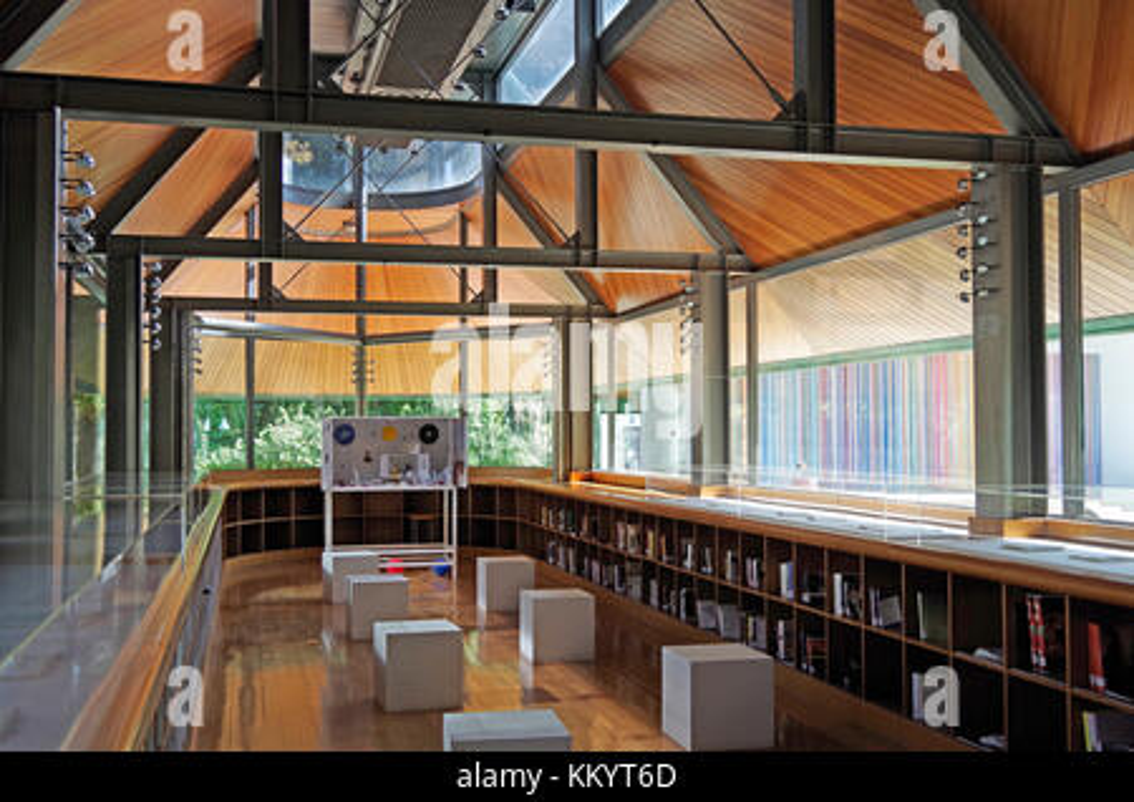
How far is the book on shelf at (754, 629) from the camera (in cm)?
716.4
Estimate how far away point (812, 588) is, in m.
6.500
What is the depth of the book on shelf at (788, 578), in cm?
670.7
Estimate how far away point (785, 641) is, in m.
6.676
